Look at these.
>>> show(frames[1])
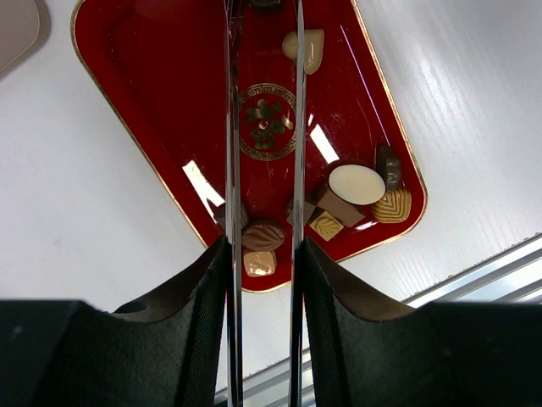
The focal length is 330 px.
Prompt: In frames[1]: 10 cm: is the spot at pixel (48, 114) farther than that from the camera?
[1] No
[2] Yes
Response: 2

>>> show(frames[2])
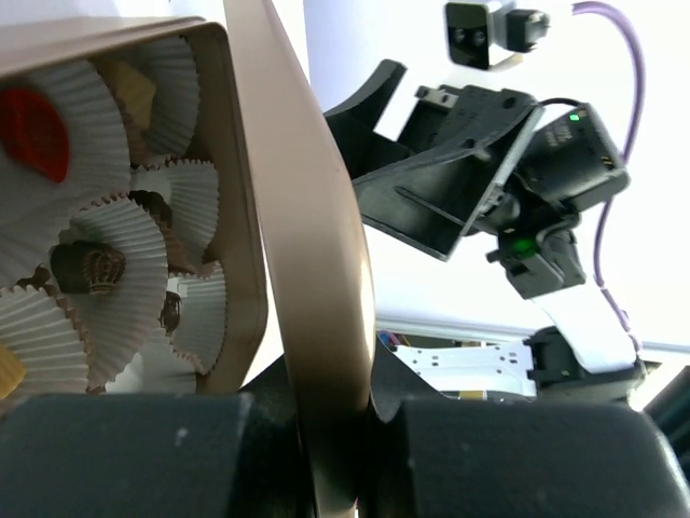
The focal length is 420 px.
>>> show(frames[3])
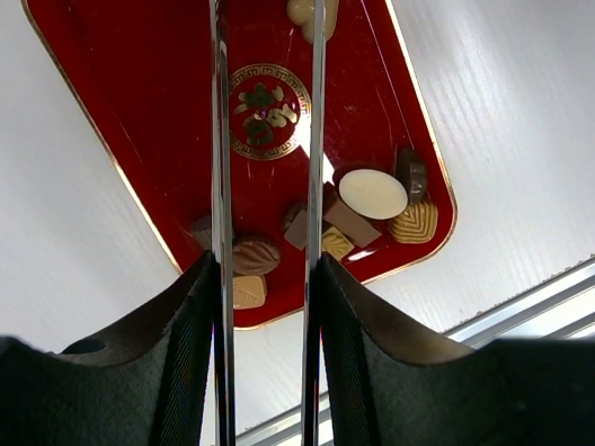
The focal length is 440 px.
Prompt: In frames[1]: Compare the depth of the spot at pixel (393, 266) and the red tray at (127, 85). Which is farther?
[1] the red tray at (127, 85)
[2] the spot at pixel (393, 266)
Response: 2

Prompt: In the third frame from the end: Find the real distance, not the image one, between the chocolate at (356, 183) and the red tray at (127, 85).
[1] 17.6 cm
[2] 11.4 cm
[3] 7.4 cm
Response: 1

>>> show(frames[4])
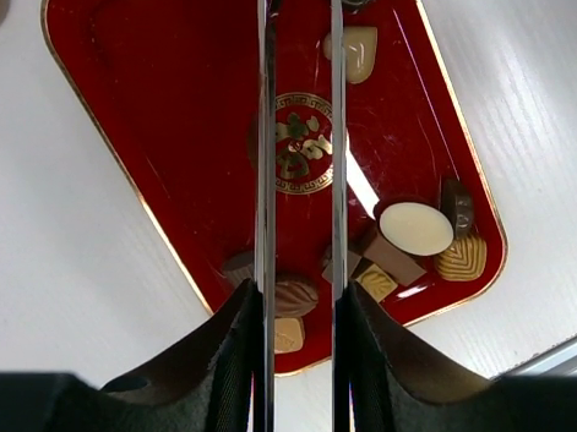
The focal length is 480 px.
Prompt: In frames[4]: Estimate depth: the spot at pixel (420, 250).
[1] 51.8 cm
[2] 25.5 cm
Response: 2

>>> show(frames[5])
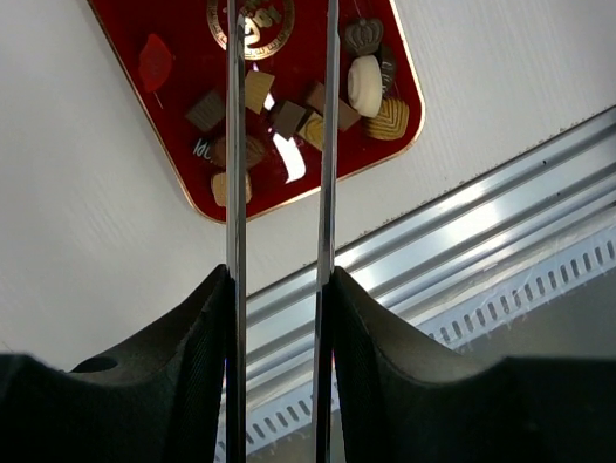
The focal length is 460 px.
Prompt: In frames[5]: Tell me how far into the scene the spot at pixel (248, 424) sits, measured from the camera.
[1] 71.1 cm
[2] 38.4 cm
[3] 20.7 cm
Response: 2

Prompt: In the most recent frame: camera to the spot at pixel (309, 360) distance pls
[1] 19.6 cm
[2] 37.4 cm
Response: 2

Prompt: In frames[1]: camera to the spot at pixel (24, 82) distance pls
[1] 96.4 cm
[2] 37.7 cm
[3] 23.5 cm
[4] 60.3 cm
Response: 3

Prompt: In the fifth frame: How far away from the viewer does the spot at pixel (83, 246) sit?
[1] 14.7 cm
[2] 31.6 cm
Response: 2

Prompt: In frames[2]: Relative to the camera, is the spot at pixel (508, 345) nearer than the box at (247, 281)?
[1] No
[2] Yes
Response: 1

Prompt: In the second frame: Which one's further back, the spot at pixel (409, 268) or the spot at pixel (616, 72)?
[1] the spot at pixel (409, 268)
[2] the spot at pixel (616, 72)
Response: 1

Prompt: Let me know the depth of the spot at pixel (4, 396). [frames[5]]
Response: 3.2 cm

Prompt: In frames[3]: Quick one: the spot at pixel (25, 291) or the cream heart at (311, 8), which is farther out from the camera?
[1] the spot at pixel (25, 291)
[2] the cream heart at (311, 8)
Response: 1

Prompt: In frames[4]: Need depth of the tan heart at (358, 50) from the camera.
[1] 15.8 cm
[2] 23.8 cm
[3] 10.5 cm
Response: 2

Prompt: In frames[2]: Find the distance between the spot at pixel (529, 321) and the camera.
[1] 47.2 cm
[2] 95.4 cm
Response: 2

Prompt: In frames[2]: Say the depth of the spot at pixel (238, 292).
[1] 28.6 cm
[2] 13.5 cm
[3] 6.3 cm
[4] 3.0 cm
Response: 1

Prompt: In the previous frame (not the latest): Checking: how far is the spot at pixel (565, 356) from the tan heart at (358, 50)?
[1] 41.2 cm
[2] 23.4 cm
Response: 2

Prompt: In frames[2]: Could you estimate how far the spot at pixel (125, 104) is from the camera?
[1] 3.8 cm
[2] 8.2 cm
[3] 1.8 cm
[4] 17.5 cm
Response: 4

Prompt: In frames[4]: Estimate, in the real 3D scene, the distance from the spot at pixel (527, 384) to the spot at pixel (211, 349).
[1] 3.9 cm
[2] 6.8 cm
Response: 2

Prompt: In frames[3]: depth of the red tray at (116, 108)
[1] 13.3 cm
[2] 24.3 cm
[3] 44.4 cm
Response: 2

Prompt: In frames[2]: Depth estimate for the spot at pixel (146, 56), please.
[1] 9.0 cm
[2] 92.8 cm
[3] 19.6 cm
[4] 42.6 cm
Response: 3

